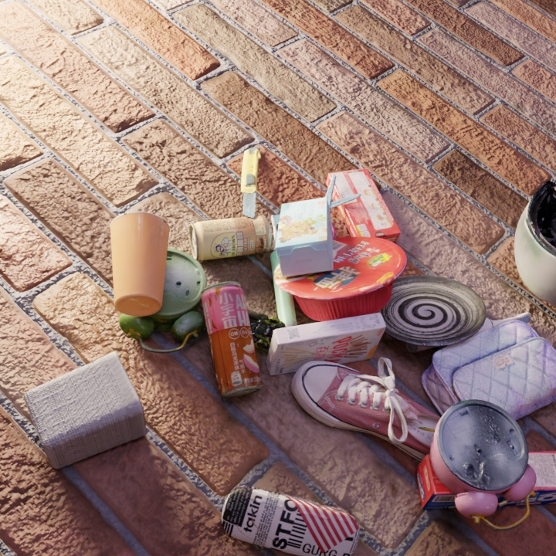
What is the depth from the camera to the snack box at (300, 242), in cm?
105.5
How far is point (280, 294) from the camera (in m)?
1.064
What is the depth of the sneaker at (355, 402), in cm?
94.2
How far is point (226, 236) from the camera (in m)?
1.044
